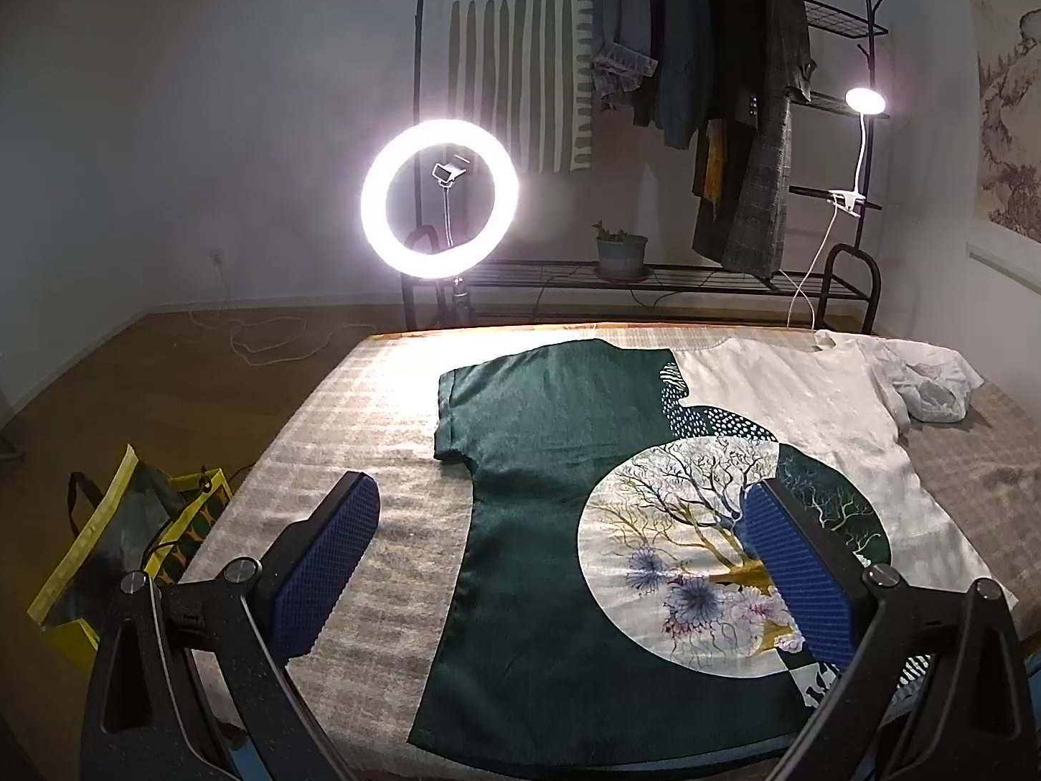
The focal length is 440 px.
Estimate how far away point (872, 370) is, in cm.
49.8
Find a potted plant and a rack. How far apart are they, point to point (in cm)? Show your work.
Potted plant: at (621, 250), depth ≈ 119.8 cm
Rack: at (493, 273), depth ≈ 131.6 cm
Difference across the image ≈ 37.3 cm
Depth difference = 131.6 - 119.8 = 11.8 cm
Distance = sqrt(difference across the image^2 + depth difference^2) = sqrt(37.3^2 + 11.8^2) = 39.1 cm
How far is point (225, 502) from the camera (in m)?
0.443
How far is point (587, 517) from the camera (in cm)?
35.7
